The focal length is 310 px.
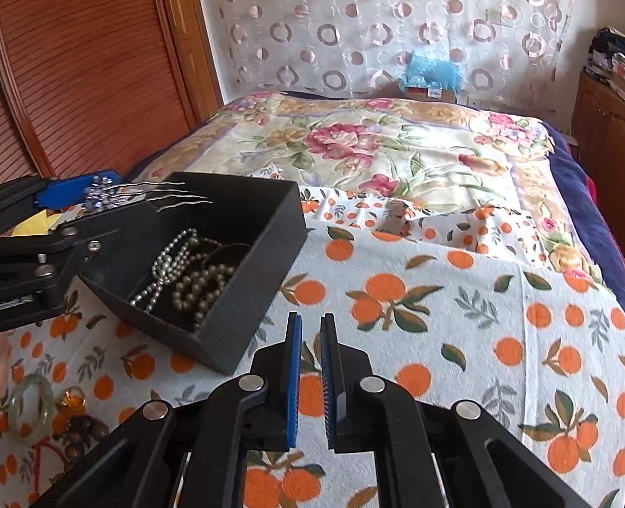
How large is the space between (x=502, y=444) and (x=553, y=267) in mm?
653

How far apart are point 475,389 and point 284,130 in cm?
110.6

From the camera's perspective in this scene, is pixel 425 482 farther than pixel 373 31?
No

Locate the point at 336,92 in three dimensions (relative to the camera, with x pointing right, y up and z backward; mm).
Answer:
(160, 1058, -1833)

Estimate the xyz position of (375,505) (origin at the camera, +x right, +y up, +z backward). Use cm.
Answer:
(3.2, -12.8, -11.6)

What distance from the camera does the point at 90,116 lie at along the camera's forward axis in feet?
2.428

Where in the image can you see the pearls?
(192, 281)

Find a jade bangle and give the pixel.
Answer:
(30, 406)

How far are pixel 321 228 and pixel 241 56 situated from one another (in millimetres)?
2122

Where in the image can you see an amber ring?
[72,403]

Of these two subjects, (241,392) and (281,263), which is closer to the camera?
(241,392)

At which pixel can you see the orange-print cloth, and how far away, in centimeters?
[463,311], 18.7 centimeters

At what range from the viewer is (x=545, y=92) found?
4.120ft

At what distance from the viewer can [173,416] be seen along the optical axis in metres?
0.066

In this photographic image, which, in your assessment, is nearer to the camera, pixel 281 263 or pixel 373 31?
pixel 281 263

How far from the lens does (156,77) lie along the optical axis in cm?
95.4

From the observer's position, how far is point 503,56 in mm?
1247

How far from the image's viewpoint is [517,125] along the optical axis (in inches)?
36.41

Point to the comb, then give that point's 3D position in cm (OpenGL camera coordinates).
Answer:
[105, 200], at (-13.2, 3.3, -16.3)

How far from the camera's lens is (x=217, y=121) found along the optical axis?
115.4 centimetres

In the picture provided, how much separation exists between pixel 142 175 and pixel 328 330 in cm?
94.9

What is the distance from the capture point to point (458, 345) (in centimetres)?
17.1
